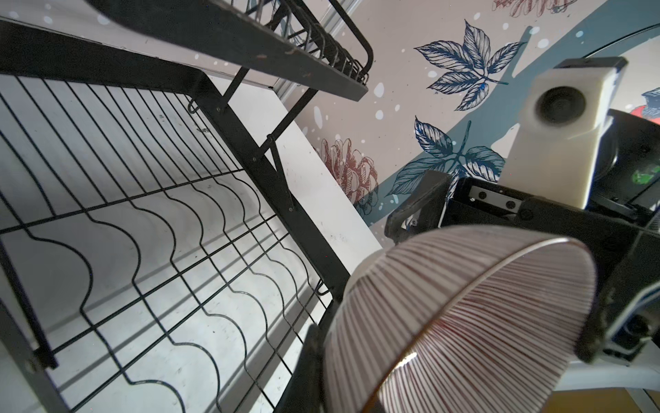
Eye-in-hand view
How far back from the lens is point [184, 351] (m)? 0.213 m.
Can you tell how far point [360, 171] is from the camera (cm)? 72.7 cm.
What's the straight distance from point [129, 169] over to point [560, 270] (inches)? 13.7 in.
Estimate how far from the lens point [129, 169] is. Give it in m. 0.251 m.
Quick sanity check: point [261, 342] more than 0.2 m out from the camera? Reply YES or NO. YES.
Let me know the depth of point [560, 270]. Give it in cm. 8.3 cm.
